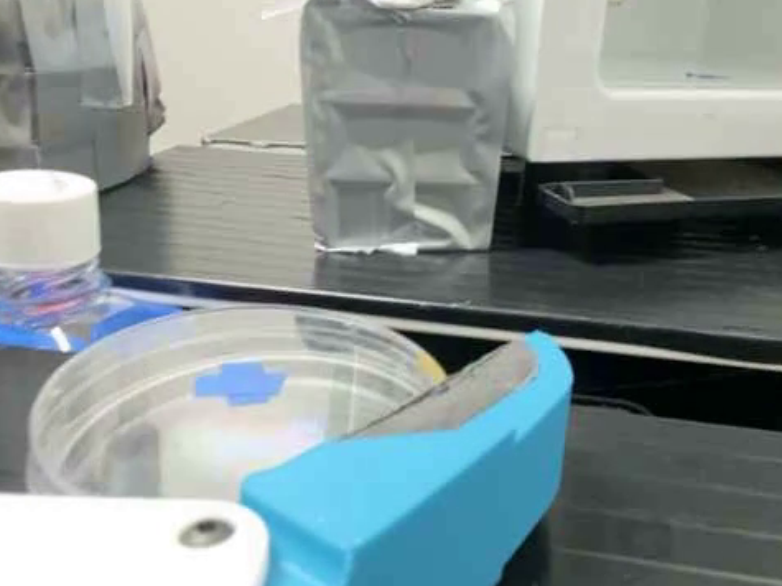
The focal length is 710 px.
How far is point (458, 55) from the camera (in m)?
0.317
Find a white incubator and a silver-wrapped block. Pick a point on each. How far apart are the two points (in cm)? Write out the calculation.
White incubator: at (567, 25), depth ≈ 33.4 cm
Silver-wrapped block: at (402, 150), depth ≈ 33.3 cm
Difference in the image plane ≈ 9.6 cm
Depth difference = 33.4 − 33.3 = 0.1 cm
Total distance = √(difference in the image plane² + depth difference²) = √(9.6² + 0.1²) = 9.6 cm
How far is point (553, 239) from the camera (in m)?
0.370
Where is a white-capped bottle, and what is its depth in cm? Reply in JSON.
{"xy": [35, 227], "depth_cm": 24.5}
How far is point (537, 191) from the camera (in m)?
0.350
